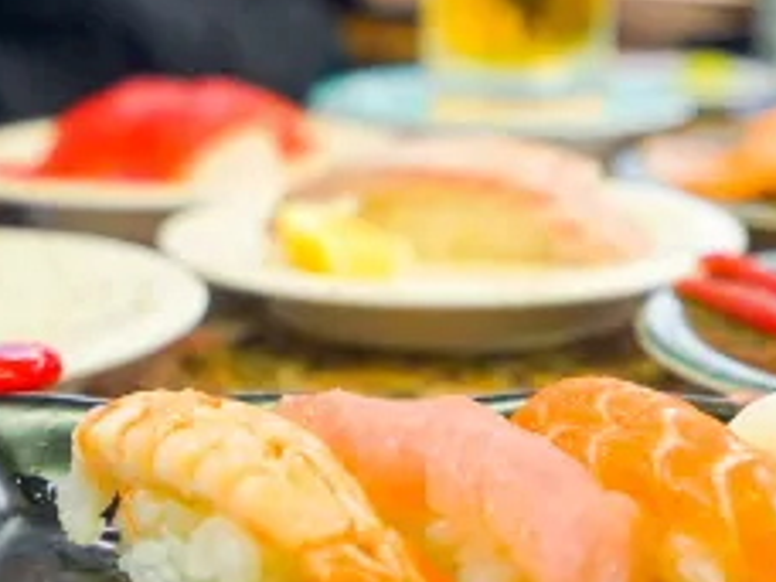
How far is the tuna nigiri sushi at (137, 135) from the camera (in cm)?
69.3
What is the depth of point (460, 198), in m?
0.615
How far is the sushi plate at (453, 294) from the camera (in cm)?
57.5
